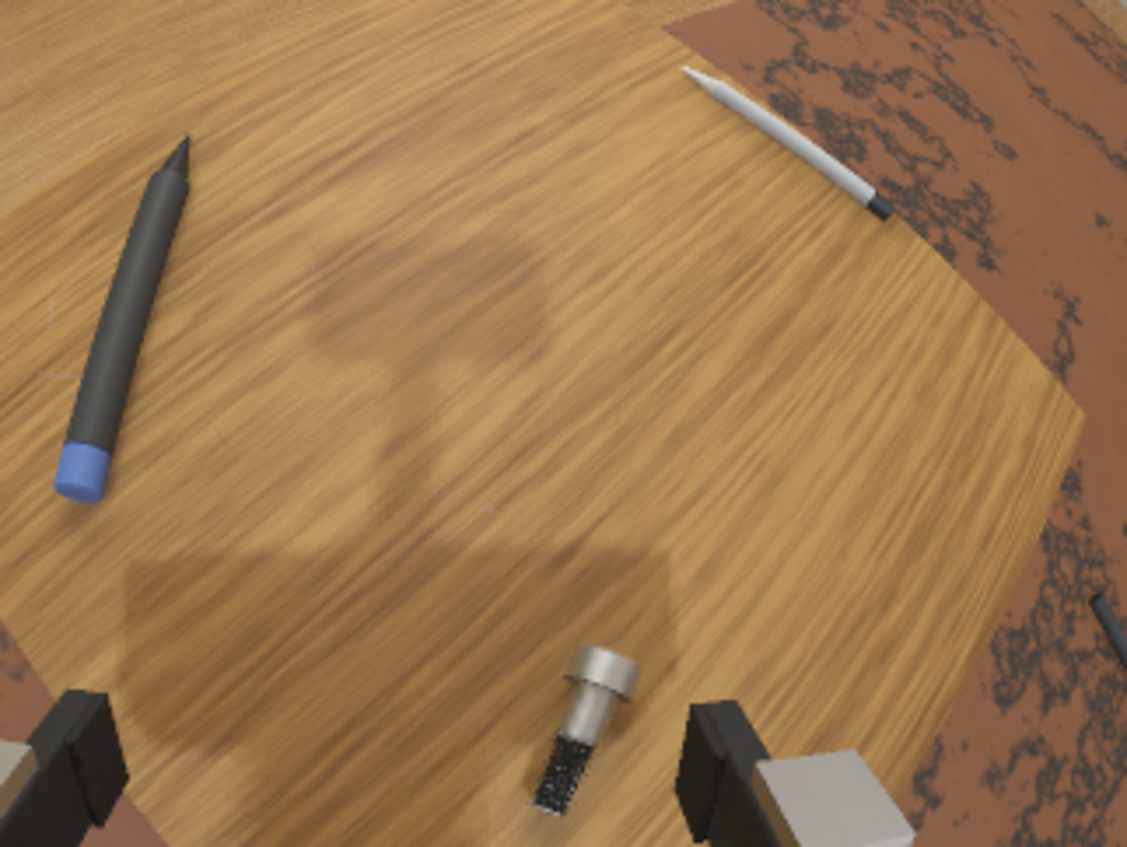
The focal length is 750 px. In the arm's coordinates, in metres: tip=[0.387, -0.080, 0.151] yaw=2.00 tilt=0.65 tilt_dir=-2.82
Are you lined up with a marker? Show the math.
Marker: pixel (120, 334)
Where the gripper would land if it went straight down: (391, 749)
Error right in the image ~ -0.082 m
Error up in the image ~ 0.109 m
Image right, in the arm's axes = (cos(yaw), sin(yaw)) = (cos(2.00), sin(2.00)) = (-0.416, 0.909)
Image up, in the arm's axes = (-sin(yaw), cos(yaw)) = (-0.909, -0.416)
Move = error right * image right + error up * image up = -0.082 * (-0.416, 0.909) + 0.109 * (-0.909, -0.416) = (-0.065, -0.120) m
Target = tip + move = (0.387, -0.080) + (-0.065, -0.120) = (0.322, -0.200) m
Distance to move = sqrt((-0.065)**2 + (-0.120)**2) = 0.136 m
Lined up (within 0.02 m)? 0.136 >= 0.02, so no
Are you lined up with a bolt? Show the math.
Bolt: pixel (586, 719)
Where the gripper would land if it went straight down: (391, 749)
Error right in the image ~ 0.048 m
Error up in the image ~ 0.008 m
Image right, in the arm's axes = (cos(yaw), sin(yaw)) = (cos(2.00), sin(2.00)) = (-0.416, 0.909)
Image up, in the arm's axes = (-sin(yaw), cos(yaw)) = (-0.909, -0.416)
Move = error right * image right + error up * image up = 0.048 * (-0.416, 0.909) + 0.008 * (-0.909, -0.416) = (-0.027, 0.040) m
Target = tip + move = (0.387, -0.080) + (-0.027, 0.040) = (0.360, -0.040) m
Distance to move = sqrt((-0.027)**2 + 0.040**2) = 0.048 m
Lined up (within 0.02 m)? 0.048 >= 0.02, so no
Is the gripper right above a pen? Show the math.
Pen: pixel (796, 145)
Where the gripper would land if it went straight down: (391, 749)
Error right in the image ~ 0.154 m
Error up in the image ~ 0.220 m
Image right, in the arm's axes = (cos(yaw), sin(yaw)) = (cos(2.00), sin(2.00)) = (-0.416, 0.909)
Image up, in the arm's axes = (-sin(yaw), cos(yaw)) = (-0.909, -0.416)
Move = error right * image right + error up * image up = 0.154 * (-0.416, 0.909) + 0.220 * (-0.909, -0.416) = (-0.264, 0.048) m
Target = tip + move = (0.387, -0.080) + (-0.264, 0.048) = (0.123, -0.032) m
Distance to move = sqrt((-0.264)**2 + 0.048**2) = 0.268 m
Lined up (within 0.02 m)? 0.268 >= 0.02, so no
